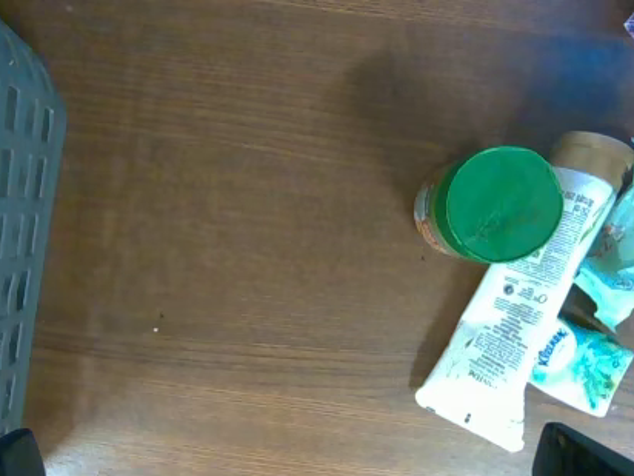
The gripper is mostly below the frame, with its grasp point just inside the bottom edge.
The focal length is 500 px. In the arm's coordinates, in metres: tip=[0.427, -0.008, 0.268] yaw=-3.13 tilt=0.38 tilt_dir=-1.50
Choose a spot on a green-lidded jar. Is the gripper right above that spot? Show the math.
Green-lidded jar: at (491, 201)
Where the gripper would land: (301, 296)
Offset right in the picture ≈ 0.106 m
Offset up in the picture ≈ 0.065 m
Picture right, in the arm's axes = (cos(yaw), sin(yaw)) = (cos(-3.13), sin(-3.13)) = (-1.000, -0.012)
Picture up, in the arm's axes = (-sin(yaw), cos(yaw)) = (0.012, -1.000)
Move = offset right × picture right + offset up × picture up = 0.106 × (-1.000, -0.012) + 0.065 × (0.012, -1.000) = (-0.105, -0.066) m
Target = tip + move = (0.427, -0.008) + (-0.105, -0.066) = (0.322, -0.074) m
Distance to move = √((-0.105)² + (-0.066)²) = 0.124 m
Lined up (within 0.02 m)? 0.124 ≥ 0.02, so no
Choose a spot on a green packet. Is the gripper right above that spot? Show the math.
Green packet: at (583, 361)
Where the gripper would land: (301, 296)
Offset right in the picture ≈ 0.193 m
Offset up in the picture ≈ -0.038 m
Picture right, in the arm's axes = (cos(yaw), sin(yaw)) = (cos(-3.13), sin(-3.13)) = (-1.000, -0.012)
Picture up, in the arm's axes = (-sin(yaw), cos(yaw)) = (0.012, -1.000)
Move = offset right × picture right + offset up × picture up = 0.193 × (-1.000, -0.012) + (-0.038) × (0.012, -1.000) = (-0.193, 0.036) m
Target = tip + move = (0.427, -0.008) + (-0.193, 0.036) = (0.234, 0.028) m
Distance to move = √((-0.193)² + 0.036²) = 0.196 m
Lined up (within 0.02 m)? 0.196 ≥ 0.02, so no
